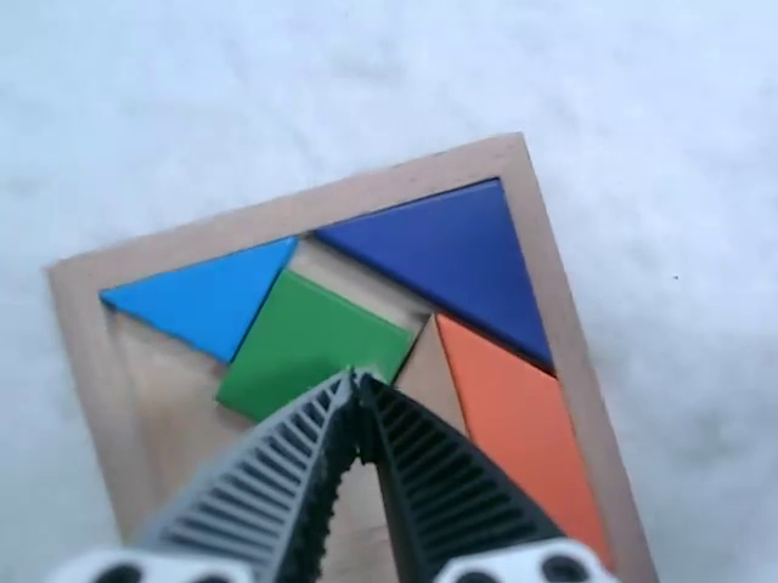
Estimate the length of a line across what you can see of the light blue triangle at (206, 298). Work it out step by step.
True span ≈ 2.4 cm
Edges: (197, 264), (225, 361)
Apparent span = √((225 - 197)² + (361 - 264)²) = 101 px
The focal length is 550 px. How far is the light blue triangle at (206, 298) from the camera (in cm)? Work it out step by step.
Depth = focal length · true span / apparent span = 550 · 2.4 / 101 = 13.1 cm
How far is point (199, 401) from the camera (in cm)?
13.5
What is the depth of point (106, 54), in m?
0.140
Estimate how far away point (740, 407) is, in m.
0.145
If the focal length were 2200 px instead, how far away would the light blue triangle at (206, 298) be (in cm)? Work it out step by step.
Depth = focal length · true span / apparent span = 2200 · 2.4 / 101 = 52.3 cm
